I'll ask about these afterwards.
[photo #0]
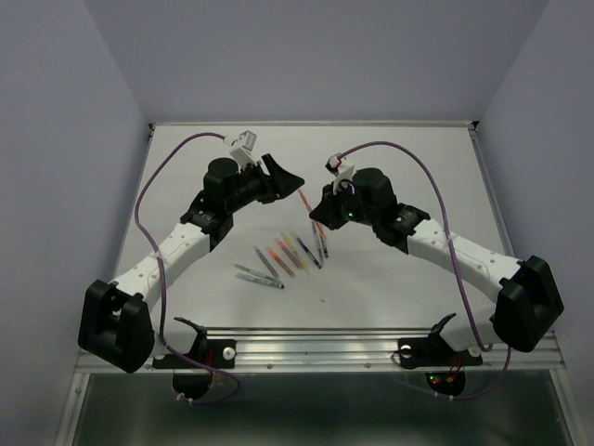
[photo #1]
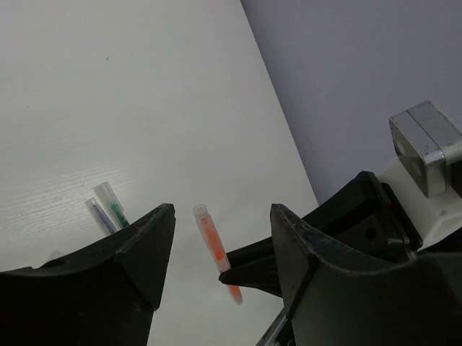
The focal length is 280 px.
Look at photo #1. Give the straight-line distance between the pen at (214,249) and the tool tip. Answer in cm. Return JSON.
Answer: {"value_cm": 5.5}
